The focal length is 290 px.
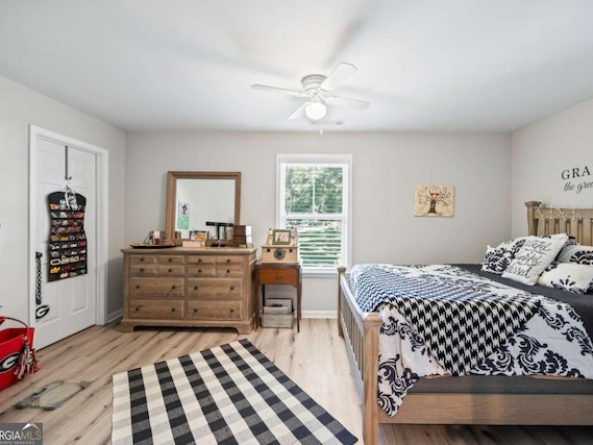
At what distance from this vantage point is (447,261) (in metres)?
3.59

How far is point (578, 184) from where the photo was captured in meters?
2.62

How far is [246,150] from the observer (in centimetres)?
377

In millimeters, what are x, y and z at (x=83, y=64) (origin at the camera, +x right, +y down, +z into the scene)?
(-1537, -1150, 2189)

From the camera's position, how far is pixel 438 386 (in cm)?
163

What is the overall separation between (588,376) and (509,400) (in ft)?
1.50

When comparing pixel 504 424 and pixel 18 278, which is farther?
pixel 18 278

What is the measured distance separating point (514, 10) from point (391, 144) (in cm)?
215

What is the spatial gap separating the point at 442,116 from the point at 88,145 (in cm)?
383

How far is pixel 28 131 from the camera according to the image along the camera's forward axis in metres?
2.65

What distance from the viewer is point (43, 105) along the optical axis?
277cm

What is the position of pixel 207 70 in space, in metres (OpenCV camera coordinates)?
(-0.66, -1.14, 2.21)

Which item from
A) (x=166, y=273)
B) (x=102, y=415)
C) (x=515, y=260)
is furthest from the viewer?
(x=166, y=273)

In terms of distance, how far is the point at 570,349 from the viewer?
160 cm

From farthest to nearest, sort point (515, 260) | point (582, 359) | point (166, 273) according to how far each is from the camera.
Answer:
point (166, 273) > point (515, 260) > point (582, 359)

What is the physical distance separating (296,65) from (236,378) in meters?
2.41

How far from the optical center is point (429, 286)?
210 centimetres

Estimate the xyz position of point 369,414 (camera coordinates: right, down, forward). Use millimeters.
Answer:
(393, 1024, 1536)

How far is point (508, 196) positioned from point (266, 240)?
310 centimetres

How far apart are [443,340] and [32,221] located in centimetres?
344

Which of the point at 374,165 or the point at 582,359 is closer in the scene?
the point at 582,359

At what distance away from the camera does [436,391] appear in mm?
1634

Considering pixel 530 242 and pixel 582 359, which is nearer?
pixel 582 359
